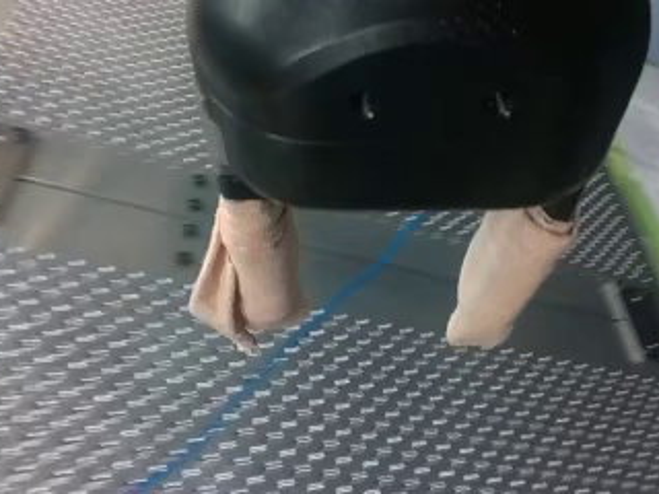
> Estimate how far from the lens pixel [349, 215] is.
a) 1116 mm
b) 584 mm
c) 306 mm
b)
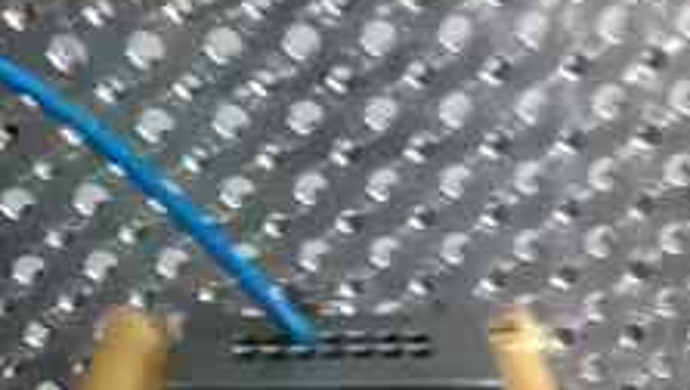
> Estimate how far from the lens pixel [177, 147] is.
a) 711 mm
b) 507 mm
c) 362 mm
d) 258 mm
d)
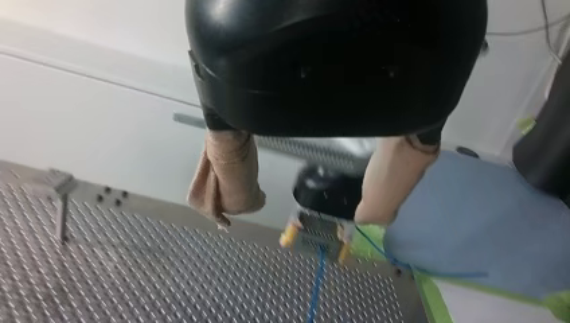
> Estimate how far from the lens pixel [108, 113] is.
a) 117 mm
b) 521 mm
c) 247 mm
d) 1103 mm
d)
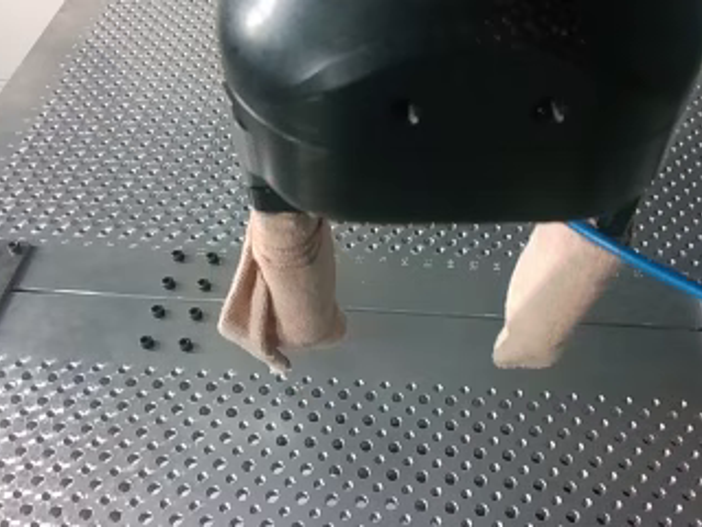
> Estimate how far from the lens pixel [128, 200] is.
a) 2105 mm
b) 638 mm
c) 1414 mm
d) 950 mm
b)
